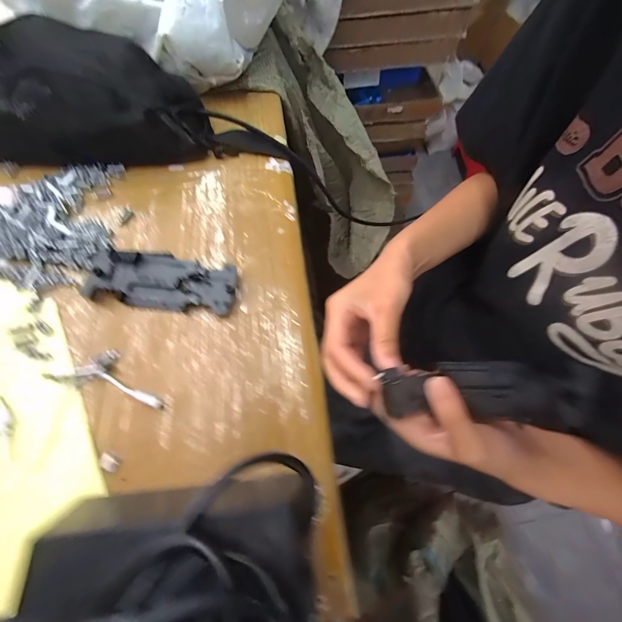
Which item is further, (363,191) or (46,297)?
(363,191)

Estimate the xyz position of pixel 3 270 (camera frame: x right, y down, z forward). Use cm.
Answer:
(-26.9, -3.5, 25.0)

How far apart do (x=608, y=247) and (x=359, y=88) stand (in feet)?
2.691

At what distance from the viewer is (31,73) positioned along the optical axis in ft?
0.844

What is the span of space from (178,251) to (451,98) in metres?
1.664

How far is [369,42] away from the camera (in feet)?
2.190

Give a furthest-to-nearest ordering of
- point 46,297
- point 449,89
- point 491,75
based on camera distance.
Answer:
1. point 449,89
2. point 491,75
3. point 46,297

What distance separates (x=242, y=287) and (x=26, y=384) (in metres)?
0.172

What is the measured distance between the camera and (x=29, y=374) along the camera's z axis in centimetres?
21.3

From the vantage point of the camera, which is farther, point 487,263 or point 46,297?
point 487,263

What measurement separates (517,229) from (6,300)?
1.468 feet

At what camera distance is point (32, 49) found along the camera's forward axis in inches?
10.34

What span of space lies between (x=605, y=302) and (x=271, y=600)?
0.871ft

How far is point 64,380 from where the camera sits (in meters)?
0.210

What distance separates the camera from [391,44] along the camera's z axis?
0.684 metres

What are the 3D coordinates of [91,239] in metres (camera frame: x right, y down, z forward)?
(-0.205, -0.067, 0.267)

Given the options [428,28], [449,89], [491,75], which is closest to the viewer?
[491,75]

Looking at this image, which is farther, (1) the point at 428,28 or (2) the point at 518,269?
(1) the point at 428,28

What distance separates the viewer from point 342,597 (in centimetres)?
16.2

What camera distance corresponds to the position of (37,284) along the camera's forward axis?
9.73 inches

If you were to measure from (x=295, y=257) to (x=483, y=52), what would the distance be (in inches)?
80.34

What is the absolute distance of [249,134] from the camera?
324 mm

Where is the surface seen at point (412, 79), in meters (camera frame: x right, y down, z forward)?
(0.287, -0.655, 0.810)
